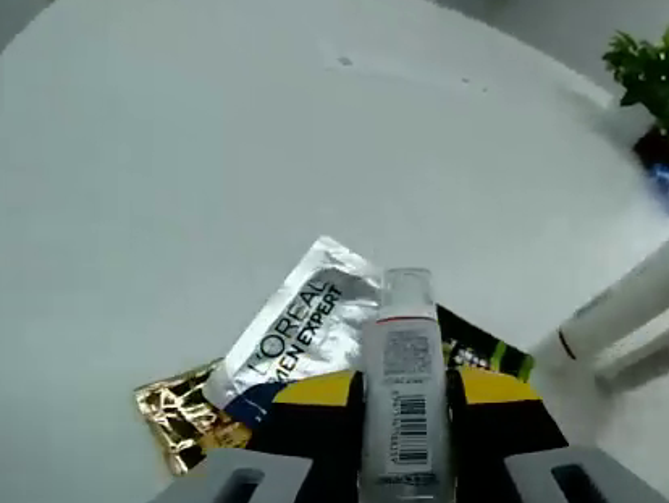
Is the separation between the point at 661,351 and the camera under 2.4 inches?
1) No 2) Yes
1
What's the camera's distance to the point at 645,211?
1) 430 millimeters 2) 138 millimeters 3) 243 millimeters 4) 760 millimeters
1
